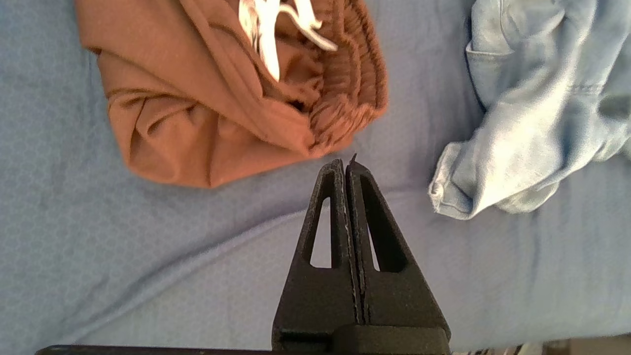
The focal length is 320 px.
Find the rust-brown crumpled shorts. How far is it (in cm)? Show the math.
Location: (217, 99)
Edges: (105, 94), (387, 94)
Size in pixels = 387 - 105 = 282 px
Physical size: about 21.4 cm
Distance = focal length * physical size / size in pixels = 320 * 21.4 / 282 = 24.3 cm
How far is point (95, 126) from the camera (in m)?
0.246
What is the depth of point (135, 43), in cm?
20.7
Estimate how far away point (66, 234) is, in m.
0.236
